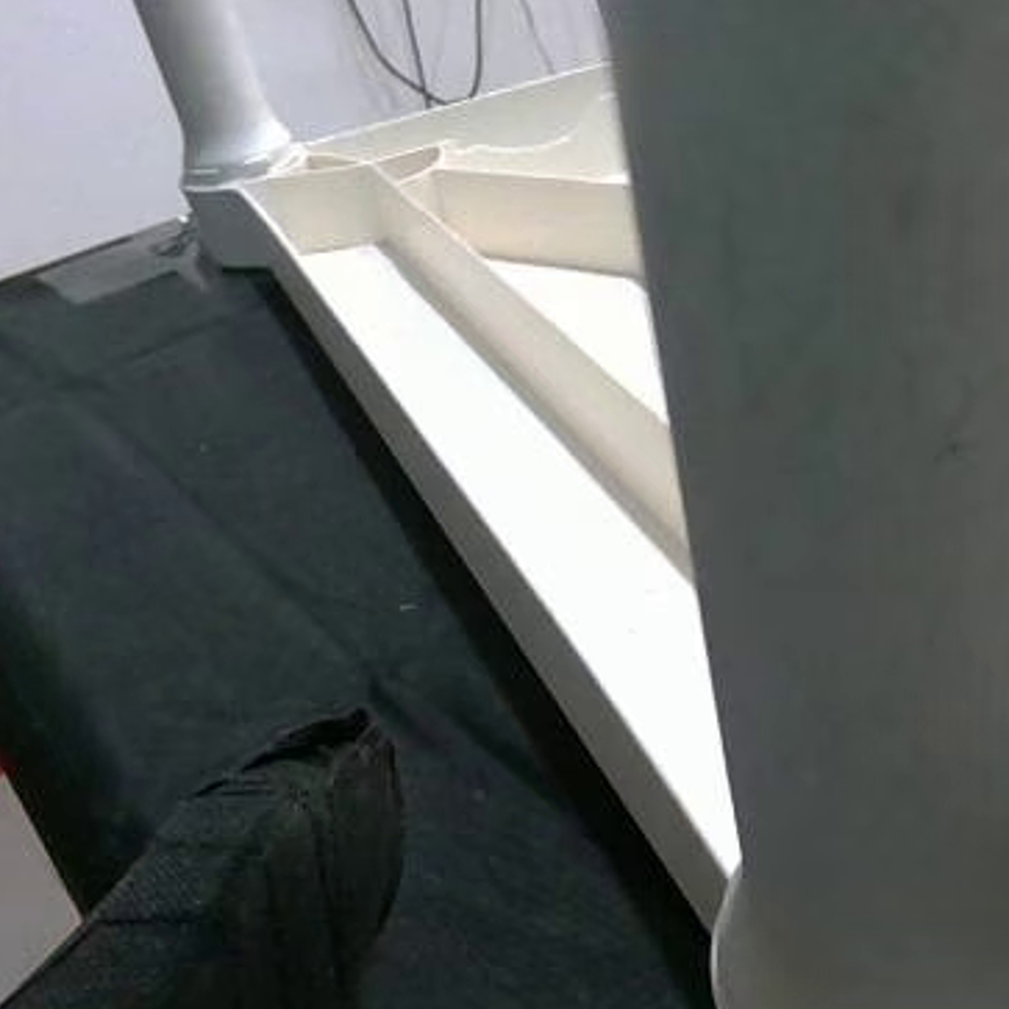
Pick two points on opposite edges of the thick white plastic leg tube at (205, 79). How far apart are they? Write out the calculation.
Physical size ≈ 3.6 cm
Edges: (167, 90), (253, 66)
Size in the image = √((253 − 167)² + (90 − 66)²) = 89 px
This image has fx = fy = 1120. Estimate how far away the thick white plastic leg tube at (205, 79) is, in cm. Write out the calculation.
Distance from the camera = focal length × physical size / size in the image = 1120 × 3.6 / 89 = 45.3 cm
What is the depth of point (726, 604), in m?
0.080
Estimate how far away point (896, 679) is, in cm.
7.4
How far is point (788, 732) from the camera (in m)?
0.082
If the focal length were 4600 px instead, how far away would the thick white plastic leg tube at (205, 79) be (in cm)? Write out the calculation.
Distance from the camera = focal length × physical size / size in the image = 4600 × 3.6 / 89 = 186.1 cm
